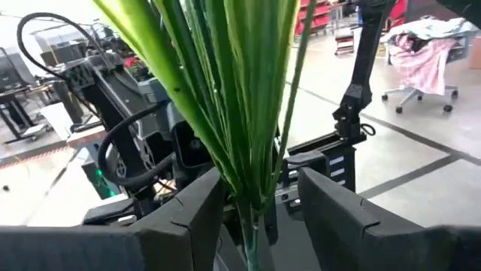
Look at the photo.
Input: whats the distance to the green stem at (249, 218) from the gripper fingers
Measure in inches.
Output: Close to 0.8 inches.
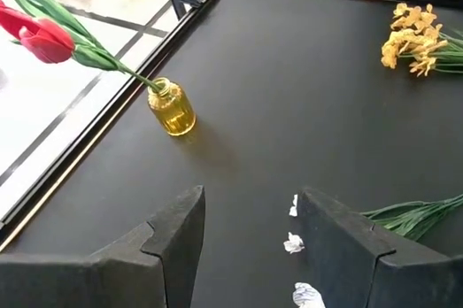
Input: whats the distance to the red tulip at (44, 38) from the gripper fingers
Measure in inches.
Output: Close to 8.0 inches.
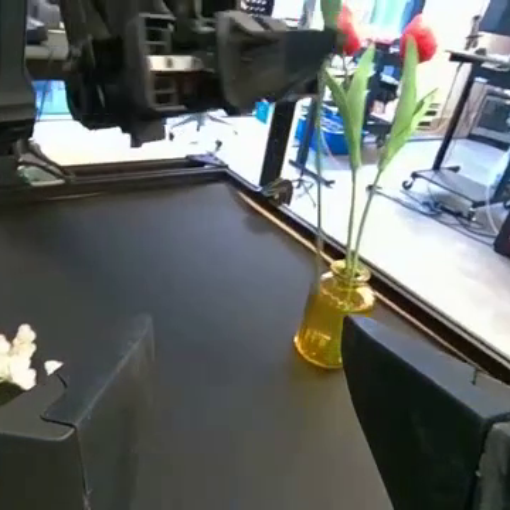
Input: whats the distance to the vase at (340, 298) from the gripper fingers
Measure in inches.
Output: Close to 12.3 inches.
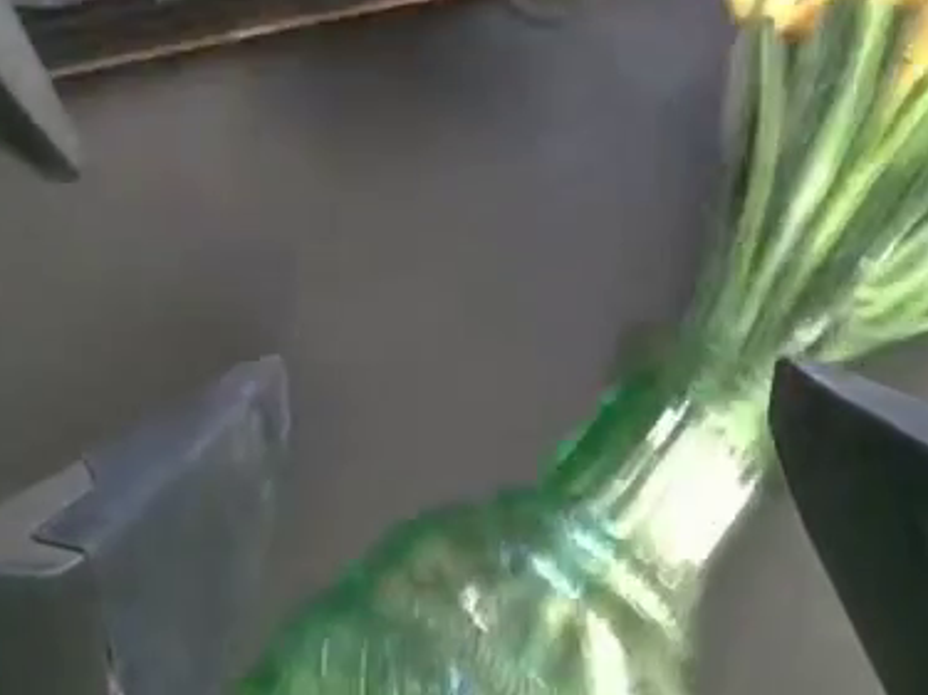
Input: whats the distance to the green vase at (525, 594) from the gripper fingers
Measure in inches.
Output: Close to 1.9 inches.
